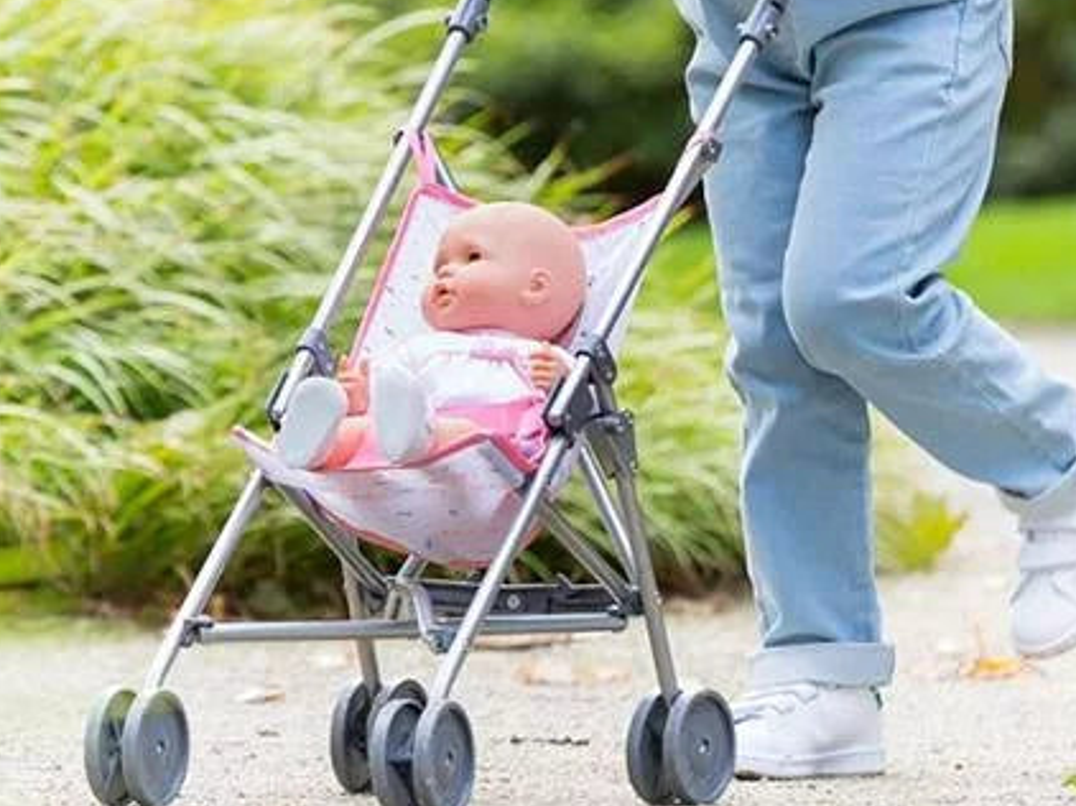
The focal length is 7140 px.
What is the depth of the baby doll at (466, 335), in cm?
795.7
